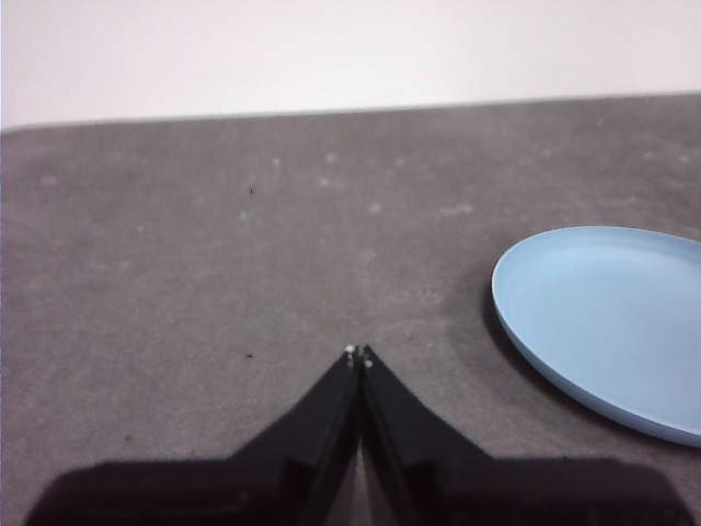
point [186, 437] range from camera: 25 cm
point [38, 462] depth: 24 cm
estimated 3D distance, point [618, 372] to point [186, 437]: 24 cm
